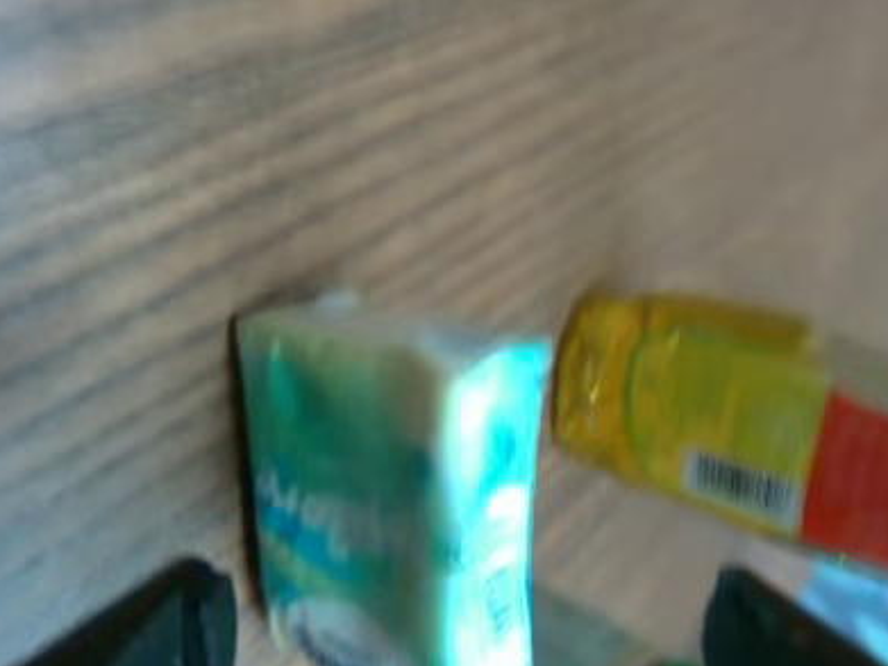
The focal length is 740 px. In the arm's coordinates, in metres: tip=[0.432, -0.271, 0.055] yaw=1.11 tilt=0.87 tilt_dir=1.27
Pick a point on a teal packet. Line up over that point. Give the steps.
Teal packet: at (394, 403)
Spot straight below the gripper: (195, 447)
Offset right in the picture ~ 0.013 m
Offset up in the picture ~ 0.017 m
Picture right, in the arm's axes = (cos(yaw), sin(yaw)) = (cos(1.11), sin(1.11)) = (0.445, 0.896)
Picture up, in the arm's axes = (-sin(yaw), cos(yaw)) = (-0.896, 0.445)
Move = offset right * picture right + offset up * picture up = 0.013 * (0.445, 0.896) + 0.017 * (-0.896, 0.445) = (-0.009, 0.019) m
Target = tip + move = (0.432, -0.271) + (-0.009, 0.019) = (0.423, -0.252) m
Length of the move = sqrt((-0.009)**2 + 0.019**2) = 0.021 m
Lined up before the move (within 0.02 m)? 0.021 >= 0.02, so no
